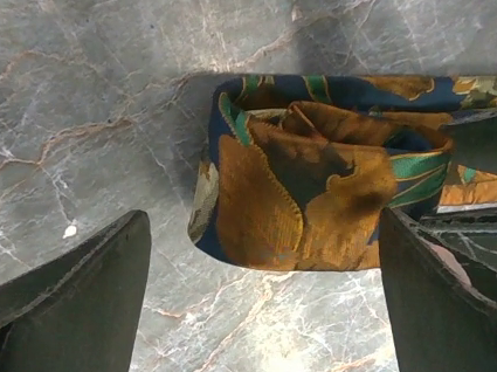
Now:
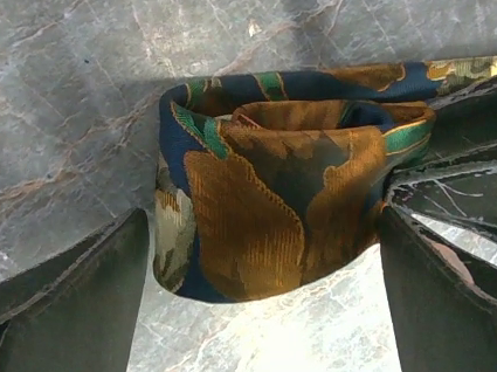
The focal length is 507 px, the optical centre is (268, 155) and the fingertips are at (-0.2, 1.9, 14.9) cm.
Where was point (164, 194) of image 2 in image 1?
[202, 163]
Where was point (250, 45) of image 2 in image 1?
[292, 28]
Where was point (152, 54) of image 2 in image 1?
[207, 27]
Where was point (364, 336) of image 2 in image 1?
[364, 306]
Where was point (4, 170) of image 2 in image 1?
[73, 111]
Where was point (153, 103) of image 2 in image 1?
[205, 77]
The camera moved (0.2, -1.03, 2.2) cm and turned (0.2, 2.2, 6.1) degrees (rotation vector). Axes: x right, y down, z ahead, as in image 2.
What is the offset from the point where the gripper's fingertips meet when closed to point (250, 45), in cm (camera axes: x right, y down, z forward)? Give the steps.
Match in image 1: (292, 28)
Lens distortion: small
Without the rotation = (292, 28) rotated by (-0.2, -2.2, -6.1) degrees = (259, 29)
Parallax in y = 29 − 45 = -16 px
Pixels from centre = 29 − 155 = -126 px
Depth = (focal length × move down − pixels from centre × move ahead) ÷ parallax = (507 × (-1.03) − (-126) × 2.2) ÷ (-16) = (-522.21 − (-277.2)) ÷ (-16) = -245.01 ÷ (-16) = 15.3 cm
Right of the camera = (x − centre x) × depth ÷ focal length = (250 − 268) × 15.3 ÷ 507 = -0.5 cm
Down from the camera = (y − centre y) × depth ÷ focal length = (45 − 155) × 15.3 ÷ 507 = -3.3 cm
Offset = (right, down, depth) − fingertips = (-0.5, -3.3, 15.3) − (-0.2, 1.9, 14.9) = (-0.3, -5.2, 0.4) cm
Is that point where the fingertips would close? no
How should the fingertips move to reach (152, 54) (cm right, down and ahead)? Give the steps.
Match in image 1: (207, 27)
Lens distortion: small
Without the rotation = (207, 27) rotated by (-0.2, -2.2, -6.1) degrees = (174, 36)
Parallax in x = 174 − 152 = 22 px
Pixels from centre = 174 − 268 = -94 px
Depth = (focal length × move right − pixels from centre × move ahead) ÷ parallax = (507 × 0.2 − (-94) × 2.2) ÷ 22 = (101.4 − (-206.8)) ÷ 22 = 308.2 ÷ 22 = 14.0 cm
Right of the camera = (x − centre x) × depth ÷ focal length = (152 − 268) × 14.0 ÷ 507 = -3.2 cm
Down from the camera = (y − centre y) × depth ÷ focal length = (54 − 155) × 14.0 ÷ 507 = -2.8 cm
Offset = (right, down, depth) − fingertips = (-3.2, -2.8, 14.0) − (-0.2, 1.9, 14.9) = (-3.0, -4.7, -0.9) cm
Is that point where the fingertips would close? no
